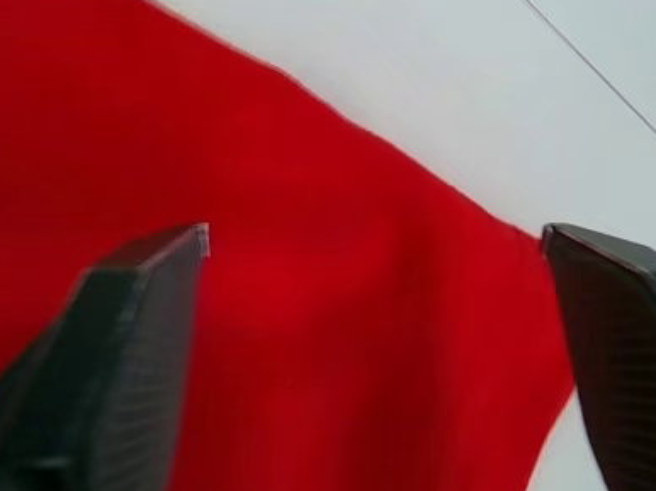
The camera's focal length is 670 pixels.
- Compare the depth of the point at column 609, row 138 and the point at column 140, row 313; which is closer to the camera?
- the point at column 140, row 313
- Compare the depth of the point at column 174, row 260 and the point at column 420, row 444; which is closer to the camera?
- the point at column 174, row 260
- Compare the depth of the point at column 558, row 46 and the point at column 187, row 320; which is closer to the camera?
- the point at column 187, row 320
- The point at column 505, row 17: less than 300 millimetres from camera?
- yep
